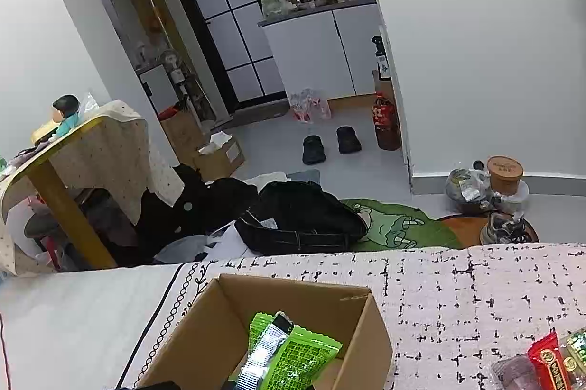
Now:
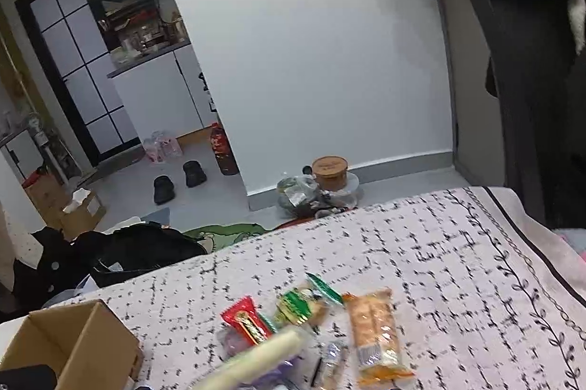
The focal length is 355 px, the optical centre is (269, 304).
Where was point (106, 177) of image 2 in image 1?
[242, 127]
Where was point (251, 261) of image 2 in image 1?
[516, 275]
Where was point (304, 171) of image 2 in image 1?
[476, 165]
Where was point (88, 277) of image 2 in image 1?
[229, 227]
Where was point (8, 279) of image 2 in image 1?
[133, 212]
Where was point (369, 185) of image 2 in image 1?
[533, 196]
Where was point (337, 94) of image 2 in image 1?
[521, 93]
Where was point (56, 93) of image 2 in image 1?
[197, 34]
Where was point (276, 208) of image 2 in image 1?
[443, 198]
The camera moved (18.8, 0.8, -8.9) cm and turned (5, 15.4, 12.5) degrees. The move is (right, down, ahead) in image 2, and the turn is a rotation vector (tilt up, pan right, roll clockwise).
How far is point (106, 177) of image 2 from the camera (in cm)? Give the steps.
In image 1: (242, 127)
Lens distortion: too large to triangulate
Depth by eye ≈ 251.8 cm
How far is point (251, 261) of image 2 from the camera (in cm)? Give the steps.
In image 1: (516, 275)
Lens distortion: too large to triangulate
Depth by eye ≈ 46.5 cm
